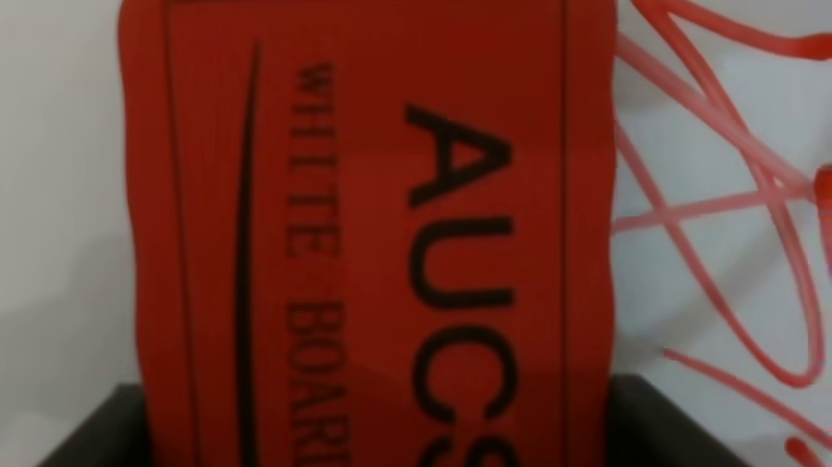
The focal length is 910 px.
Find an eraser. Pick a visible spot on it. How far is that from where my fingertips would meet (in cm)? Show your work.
Where the fingertips would meet: at (374, 421), depth ~ 12.0 cm
Eraser: at (367, 222), depth ~ 9.5 cm
Forward = object depth - fingertip depth = 9.5 - 12.0 = -2.5 cm
Right of the fingertips ~ -0.1 cm
Down from the fingertips ~ -2.7 cm
Straight-line distance = sqrt(forward**2 + right**2 + down**2) = sqrt((-2.5)**2 + (-0.1)**2 + (-2.7)**2) = 3.7 cm
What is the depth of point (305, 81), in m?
0.094
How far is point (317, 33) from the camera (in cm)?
9.3
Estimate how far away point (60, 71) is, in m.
0.122
